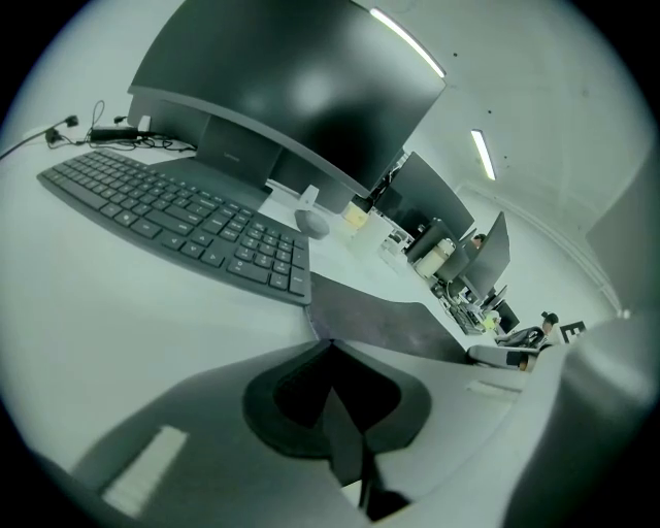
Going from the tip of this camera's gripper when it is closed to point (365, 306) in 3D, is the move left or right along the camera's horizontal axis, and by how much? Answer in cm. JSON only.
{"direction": "right", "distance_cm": 4.2}

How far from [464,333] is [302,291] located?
0.64m

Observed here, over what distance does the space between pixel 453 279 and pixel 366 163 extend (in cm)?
75.8

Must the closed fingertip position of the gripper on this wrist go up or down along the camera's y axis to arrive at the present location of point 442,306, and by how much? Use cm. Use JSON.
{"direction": "down", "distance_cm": 11.4}

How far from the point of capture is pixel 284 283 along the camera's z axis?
0.466 feet

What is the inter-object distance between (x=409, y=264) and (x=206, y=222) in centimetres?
77.6

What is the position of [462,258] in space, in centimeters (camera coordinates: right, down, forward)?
(79.2, -2.9, 75.4)

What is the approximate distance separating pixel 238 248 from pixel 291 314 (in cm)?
8.1

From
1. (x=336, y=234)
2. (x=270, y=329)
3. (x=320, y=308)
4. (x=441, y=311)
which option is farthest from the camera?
(x=441, y=311)

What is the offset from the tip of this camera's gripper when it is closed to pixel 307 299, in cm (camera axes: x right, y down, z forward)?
(-2.8, -1.8, 4.0)

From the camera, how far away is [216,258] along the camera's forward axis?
11.5 cm

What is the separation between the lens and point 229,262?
0.402 feet

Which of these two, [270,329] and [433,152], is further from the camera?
[433,152]

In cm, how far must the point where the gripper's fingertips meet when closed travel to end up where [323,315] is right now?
4.7

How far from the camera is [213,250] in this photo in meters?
0.12

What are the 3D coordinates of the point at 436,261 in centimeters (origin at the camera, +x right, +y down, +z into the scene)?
(48.1, -0.8, 61.2)

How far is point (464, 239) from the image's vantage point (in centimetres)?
84.9

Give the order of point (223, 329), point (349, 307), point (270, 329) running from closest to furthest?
point (223, 329)
point (270, 329)
point (349, 307)

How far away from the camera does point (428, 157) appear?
2767 millimetres

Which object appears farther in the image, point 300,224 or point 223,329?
point 300,224

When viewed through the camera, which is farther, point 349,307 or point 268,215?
point 268,215

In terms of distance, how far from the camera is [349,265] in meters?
0.30

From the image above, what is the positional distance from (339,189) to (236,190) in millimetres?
312

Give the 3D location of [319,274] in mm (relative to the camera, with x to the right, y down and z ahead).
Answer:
(-13, 16, 207)

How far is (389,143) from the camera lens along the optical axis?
0.755ft

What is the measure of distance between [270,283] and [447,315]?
601 millimetres

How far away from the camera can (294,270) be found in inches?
6.39
